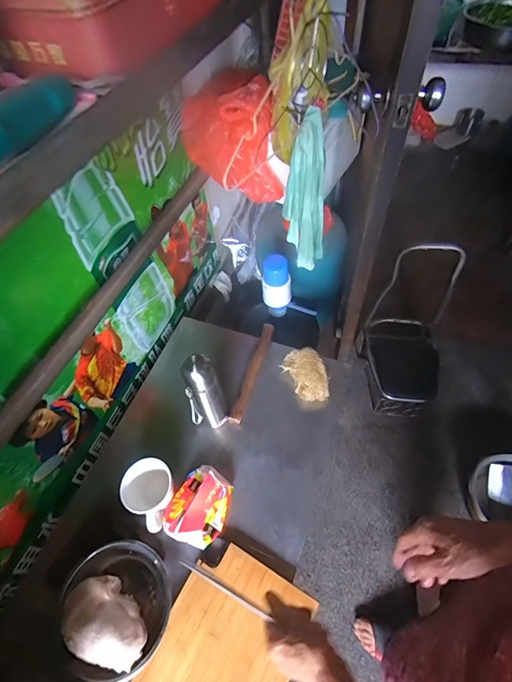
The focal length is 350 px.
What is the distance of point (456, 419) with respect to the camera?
129.1 cm

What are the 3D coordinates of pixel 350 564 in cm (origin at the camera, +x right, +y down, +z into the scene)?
(29.4, 70.0, 109.0)

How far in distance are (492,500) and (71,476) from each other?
123.5 centimetres

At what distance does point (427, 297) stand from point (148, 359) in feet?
4.433

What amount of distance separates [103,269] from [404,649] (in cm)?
92.0

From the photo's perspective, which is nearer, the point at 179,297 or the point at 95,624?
the point at 95,624

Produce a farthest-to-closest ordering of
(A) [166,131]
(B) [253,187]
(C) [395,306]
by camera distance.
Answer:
(C) [395,306] → (B) [253,187] → (A) [166,131]

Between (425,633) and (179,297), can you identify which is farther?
(179,297)

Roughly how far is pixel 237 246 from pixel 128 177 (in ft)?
1.789

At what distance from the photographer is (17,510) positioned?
0.702m

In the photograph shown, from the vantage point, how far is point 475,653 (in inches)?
16.75

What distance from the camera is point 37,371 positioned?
2.121 feet

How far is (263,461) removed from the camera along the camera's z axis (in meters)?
0.764

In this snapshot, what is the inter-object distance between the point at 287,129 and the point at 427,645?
3.101 feet

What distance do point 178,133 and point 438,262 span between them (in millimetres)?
1219

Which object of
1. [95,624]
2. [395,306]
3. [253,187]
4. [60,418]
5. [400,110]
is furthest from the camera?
[395,306]

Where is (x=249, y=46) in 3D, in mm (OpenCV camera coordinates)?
(-20, -872, 1032)

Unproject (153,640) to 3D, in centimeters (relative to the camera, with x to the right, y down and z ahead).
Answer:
(-18.4, 53.6, 62.3)

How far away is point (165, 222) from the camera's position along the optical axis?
817 millimetres

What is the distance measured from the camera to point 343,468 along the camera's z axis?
1.237 m

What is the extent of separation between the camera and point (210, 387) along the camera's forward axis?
27.97 inches

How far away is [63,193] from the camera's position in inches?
24.28

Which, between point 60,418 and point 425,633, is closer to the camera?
point 425,633
